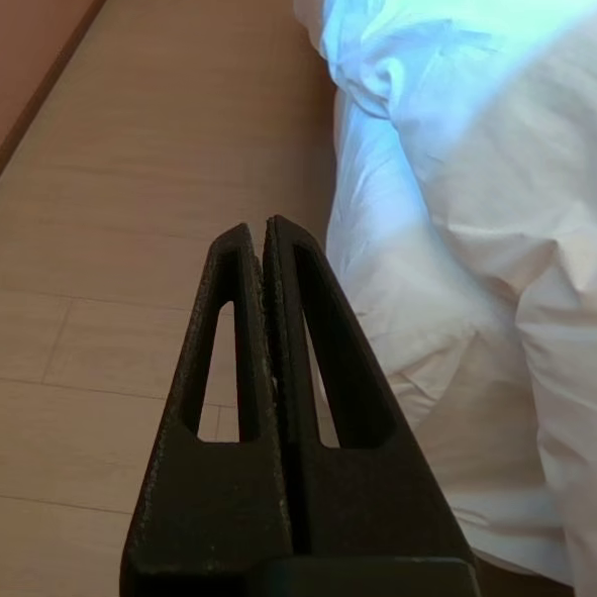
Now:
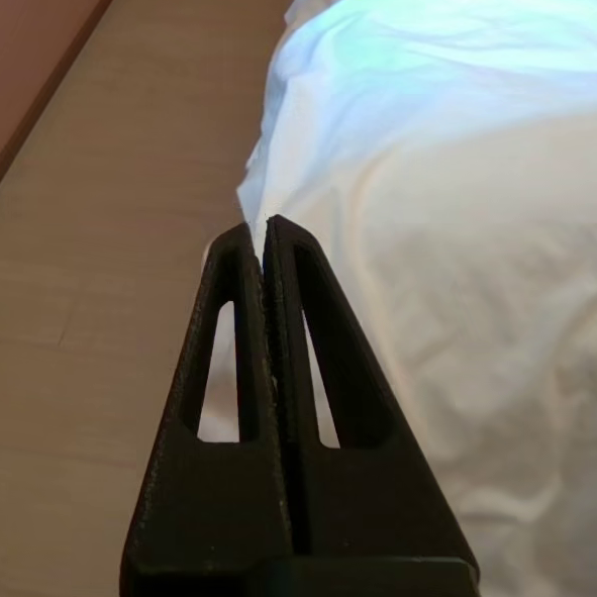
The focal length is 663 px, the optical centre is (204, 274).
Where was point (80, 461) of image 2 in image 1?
[67, 503]
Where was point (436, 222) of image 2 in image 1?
[437, 273]
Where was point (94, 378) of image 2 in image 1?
[81, 413]
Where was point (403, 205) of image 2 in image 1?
[401, 254]
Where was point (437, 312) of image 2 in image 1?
[440, 371]
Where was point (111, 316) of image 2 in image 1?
[99, 346]
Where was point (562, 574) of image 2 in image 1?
out of view
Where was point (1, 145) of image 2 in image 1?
out of view
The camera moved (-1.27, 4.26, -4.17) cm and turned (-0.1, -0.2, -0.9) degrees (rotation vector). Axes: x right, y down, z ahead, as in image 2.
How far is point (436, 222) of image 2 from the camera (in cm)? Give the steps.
In image 1: (437, 273)
Lens distortion: small
Corrected for the turn = (437, 273) rotated by (0.1, 0.2, 0.9) degrees = (440, 276)
Disparity in y = 276 − 222 = 54 px
Pixels from centre = 276 − 274 = 2 px
Depth = (focal length × move down − pixels from centre × move ahead) ÷ disparity = (663 × 4.26 − 2 × (-4.17)) ÷ 54 = (2824.38 − (-8.34)) ÷ 54 = 2832.72 ÷ 54 = 52.5 cm
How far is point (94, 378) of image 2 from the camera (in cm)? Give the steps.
In image 1: (81, 413)
Lens distortion: small
Corrected for the turn = (81, 413) rotated by (0.1, 0.2, 0.9) degrees = (81, 410)
Disparity in y = 410 − 378 = 32 px
Pixels from centre = 410 − 274 = 136 px
Depth = (focal length × move down − pixels from centre × move ahead) ÷ disparity = (663 × 4.26 − 136 × (-4.17)) ÷ 32 = (2824.38 − (-567.12)) ÷ 32 = 3391.5 ÷ 32 = 106.0 cm
